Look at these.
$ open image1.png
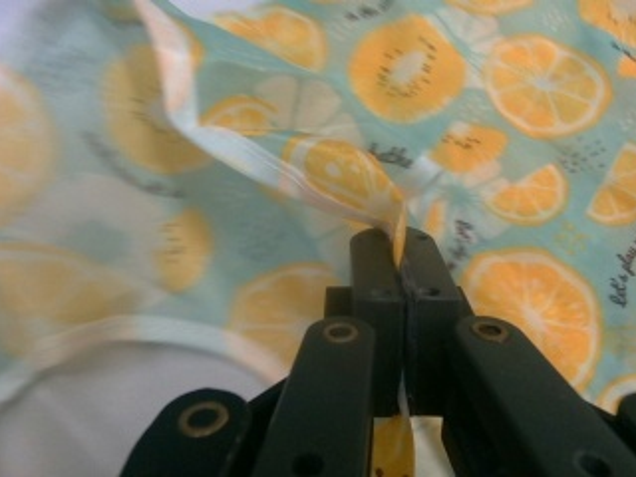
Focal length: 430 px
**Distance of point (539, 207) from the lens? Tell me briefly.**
From the lens, point (539, 207) is about 156 millimetres away.

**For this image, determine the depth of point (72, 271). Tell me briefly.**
The camera is separated from point (72, 271) by 157 millimetres.

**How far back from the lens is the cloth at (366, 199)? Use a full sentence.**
The distance from the camera to the cloth at (366, 199) comes out to 129 millimetres.

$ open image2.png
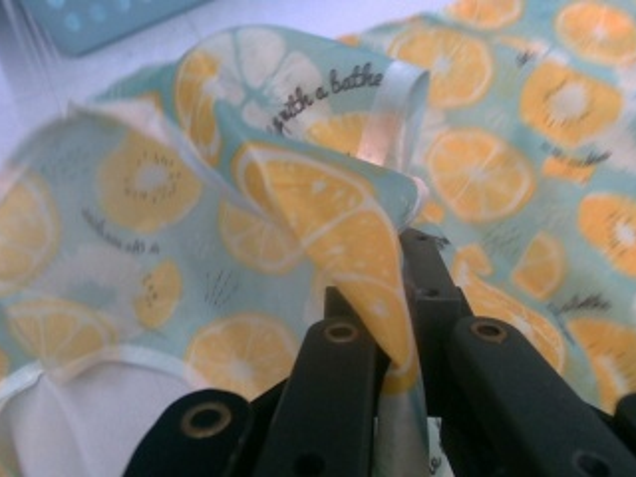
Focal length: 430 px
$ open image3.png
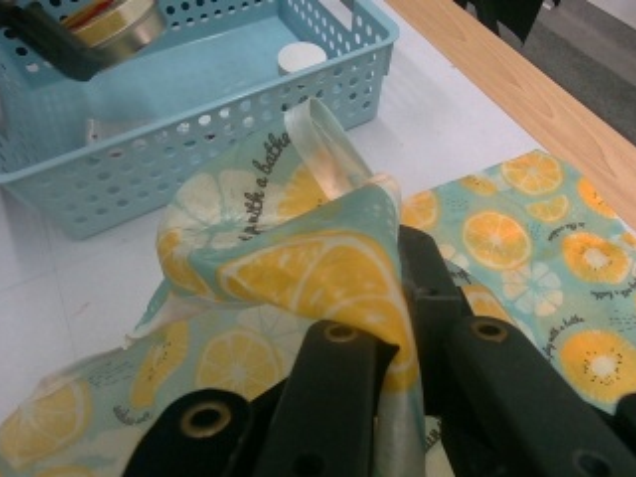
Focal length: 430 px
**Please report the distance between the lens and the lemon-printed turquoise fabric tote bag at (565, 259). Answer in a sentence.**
Looking through the camera, the lemon-printed turquoise fabric tote bag at (565, 259) is about 298 millimetres away.

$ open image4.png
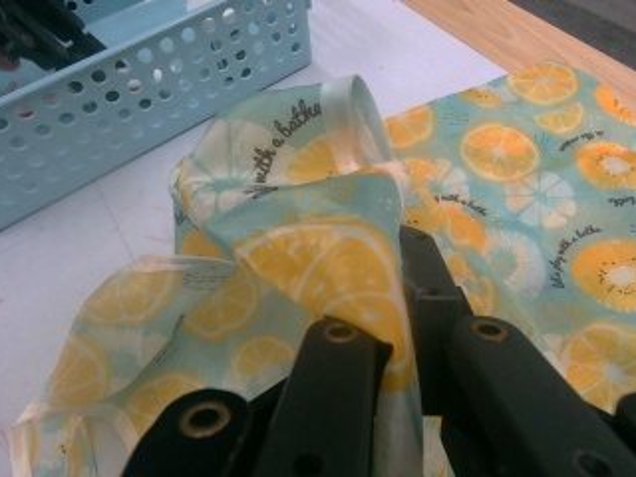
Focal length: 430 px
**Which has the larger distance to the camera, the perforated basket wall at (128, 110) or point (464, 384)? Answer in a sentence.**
Comparing how far the perforated basket wall at (128, 110) and point (464, 384) are from the camera, the farther is the perforated basket wall at (128, 110).

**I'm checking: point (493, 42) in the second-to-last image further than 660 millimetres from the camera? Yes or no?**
No.

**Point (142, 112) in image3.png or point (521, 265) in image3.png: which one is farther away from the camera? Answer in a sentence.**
Checking point (142, 112) in image3.png against point (521, 265) in image3.png, the farther from the camera turns out to be point (142, 112) in image3.png.

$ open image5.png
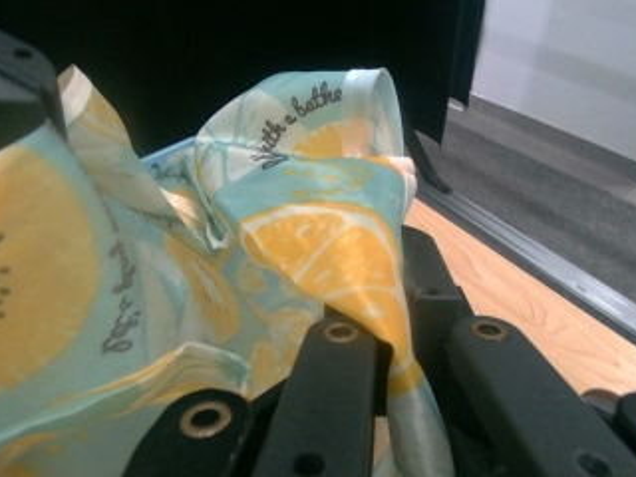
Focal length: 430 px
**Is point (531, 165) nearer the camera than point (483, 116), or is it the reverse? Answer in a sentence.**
Of point (531, 165) and point (483, 116), the one in front from the camera's view is point (531, 165).

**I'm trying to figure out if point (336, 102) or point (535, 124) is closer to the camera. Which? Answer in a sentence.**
Between point (336, 102) and point (535, 124), the lens is nearest to point (336, 102).

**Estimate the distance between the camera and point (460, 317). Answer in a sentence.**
Seen from the camera, point (460, 317) lies at a depth of 78 millimetres.

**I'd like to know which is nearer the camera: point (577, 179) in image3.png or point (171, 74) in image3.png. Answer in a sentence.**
Of point (577, 179) in image3.png and point (171, 74) in image3.png, the camera is closer to point (577, 179) in image3.png.

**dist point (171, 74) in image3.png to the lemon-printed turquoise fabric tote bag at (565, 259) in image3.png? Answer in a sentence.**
As the crow flies, point (171, 74) in image3.png to the lemon-printed turquoise fabric tote bag at (565, 259) in image3.png is 386 millimetres.

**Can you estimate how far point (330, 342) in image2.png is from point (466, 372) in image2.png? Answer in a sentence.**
Point (466, 372) in image2.png and point (330, 342) in image2.png sit about 22 millimetres from each other.

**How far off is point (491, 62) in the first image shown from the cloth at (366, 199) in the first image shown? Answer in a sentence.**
Measured in 3D, the distance from the cloth at (366, 199) in the first image shown to point (491, 62) in the first image shown is 101 millimetres.

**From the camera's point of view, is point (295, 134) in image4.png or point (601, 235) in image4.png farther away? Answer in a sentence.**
Given point (601, 235) in image4.png and point (295, 134) in image4.png, the farther one from the lens is point (601, 235) in image4.png.

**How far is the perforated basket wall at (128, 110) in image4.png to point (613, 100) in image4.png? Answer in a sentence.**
The segment joining the perforated basket wall at (128, 110) in image4.png and point (613, 100) in image4.png has a length of 327 millimetres.

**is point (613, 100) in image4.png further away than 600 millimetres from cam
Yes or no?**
No.

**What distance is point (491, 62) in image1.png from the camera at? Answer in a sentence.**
Seen from the camera, point (491, 62) in image1.png lies at a depth of 180 millimetres.

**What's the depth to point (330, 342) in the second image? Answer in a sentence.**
In camera coordinates, point (330, 342) in the second image has a depth of 71 millimetres.

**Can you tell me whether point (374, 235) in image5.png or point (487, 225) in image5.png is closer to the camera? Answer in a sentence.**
In the depth comparison of point (374, 235) in image5.png and point (487, 225) in image5.png, the closer one is point (374, 235) in image5.png.

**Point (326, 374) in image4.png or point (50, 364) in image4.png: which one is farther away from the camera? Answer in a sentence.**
Of the two, point (326, 374) in image4.png and point (50, 364) in image4.png, the farther is point (50, 364) in image4.png.

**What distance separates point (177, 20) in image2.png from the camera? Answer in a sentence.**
From the lens, point (177, 20) in image2.png is about 282 millimetres away.

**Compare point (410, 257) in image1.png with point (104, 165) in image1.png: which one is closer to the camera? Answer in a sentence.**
Depth-wise, of point (410, 257) in image1.png and point (104, 165) in image1.png, the nearer is point (410, 257) in image1.png.

